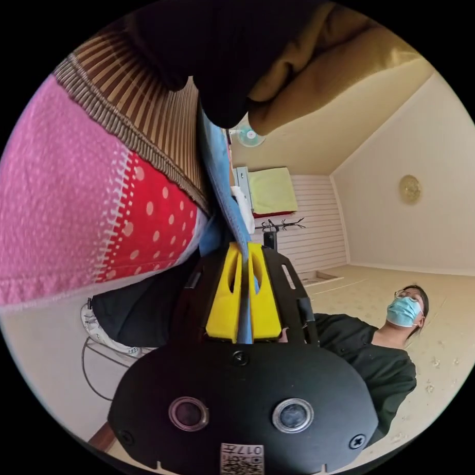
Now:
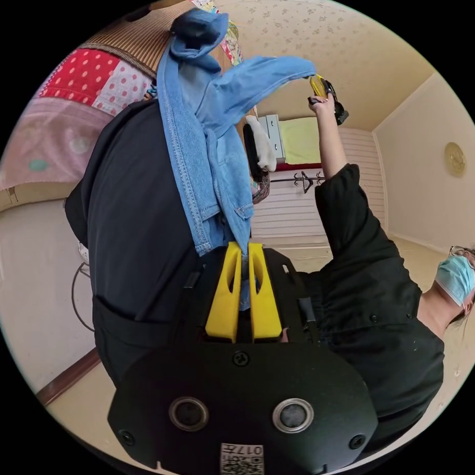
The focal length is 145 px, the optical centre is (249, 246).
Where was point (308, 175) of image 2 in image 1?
[274, 222]
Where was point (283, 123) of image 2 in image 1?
[252, 174]
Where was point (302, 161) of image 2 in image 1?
[269, 210]
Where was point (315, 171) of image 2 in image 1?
[281, 218]
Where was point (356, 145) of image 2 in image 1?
[316, 190]
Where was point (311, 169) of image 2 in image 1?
[277, 216]
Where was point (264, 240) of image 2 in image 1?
hidden
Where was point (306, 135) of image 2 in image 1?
[272, 186]
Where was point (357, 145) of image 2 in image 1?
[317, 189]
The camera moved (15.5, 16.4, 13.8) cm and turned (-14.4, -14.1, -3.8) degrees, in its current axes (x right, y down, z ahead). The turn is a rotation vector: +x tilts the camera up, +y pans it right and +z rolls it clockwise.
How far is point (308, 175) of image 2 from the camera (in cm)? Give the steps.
Same point in image 1: (274, 222)
Lens distortion: too large to triangulate
Depth ~ 217.1 cm
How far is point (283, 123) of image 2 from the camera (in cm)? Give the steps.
Same point in image 1: (252, 174)
Lens distortion: too large to triangulate
Depth ~ 180.9 cm
